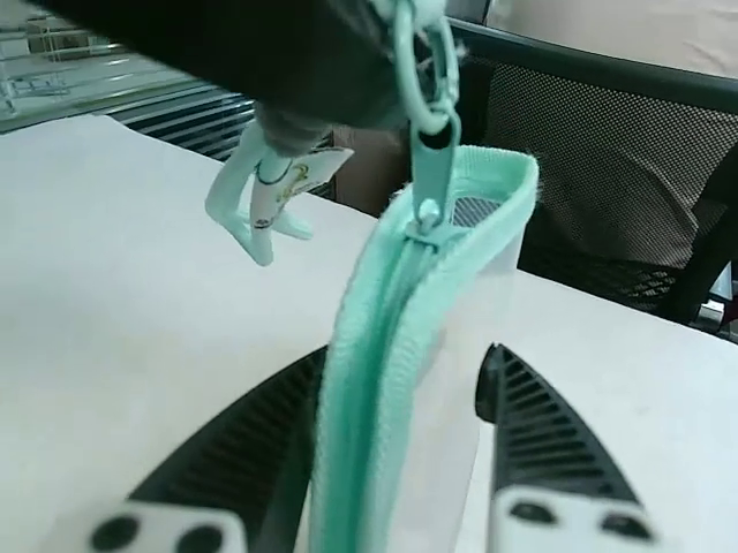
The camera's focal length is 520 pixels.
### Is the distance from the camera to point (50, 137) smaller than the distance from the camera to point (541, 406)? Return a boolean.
False

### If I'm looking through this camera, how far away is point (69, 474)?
It's 285 millimetres away.

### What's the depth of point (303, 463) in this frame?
The depth is 104 millimetres.

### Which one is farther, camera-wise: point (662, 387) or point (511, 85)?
Point (511, 85) sits farther back.

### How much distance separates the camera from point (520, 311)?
I'd estimate 456 millimetres.

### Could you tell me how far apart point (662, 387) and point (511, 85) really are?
Estimated: 402 millimetres.

